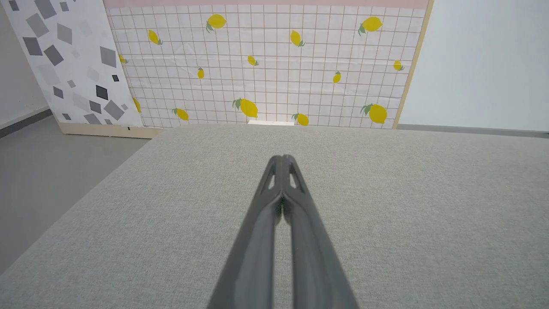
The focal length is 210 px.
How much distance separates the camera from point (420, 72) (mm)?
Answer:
Approx. 980 mm
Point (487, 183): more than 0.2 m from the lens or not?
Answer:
Yes
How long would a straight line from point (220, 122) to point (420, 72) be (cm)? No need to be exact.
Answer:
Approx. 99 cm
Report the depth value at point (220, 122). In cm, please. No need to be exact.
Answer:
Approx. 100 cm
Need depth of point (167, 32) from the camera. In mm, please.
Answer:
Approx. 837 mm
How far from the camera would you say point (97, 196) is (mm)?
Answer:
Approx. 301 mm
